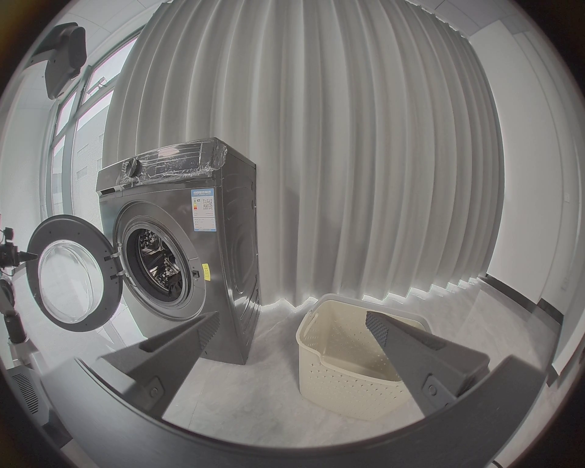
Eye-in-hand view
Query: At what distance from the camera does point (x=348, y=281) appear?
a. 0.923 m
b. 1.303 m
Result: a
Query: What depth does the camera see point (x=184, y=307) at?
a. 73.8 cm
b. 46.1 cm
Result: b
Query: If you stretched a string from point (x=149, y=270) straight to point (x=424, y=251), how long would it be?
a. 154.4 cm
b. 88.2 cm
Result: a
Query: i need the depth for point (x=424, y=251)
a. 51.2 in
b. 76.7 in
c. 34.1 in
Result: c
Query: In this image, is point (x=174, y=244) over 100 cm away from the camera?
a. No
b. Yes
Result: a
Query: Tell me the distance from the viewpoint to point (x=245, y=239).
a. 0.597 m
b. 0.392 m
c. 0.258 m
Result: a
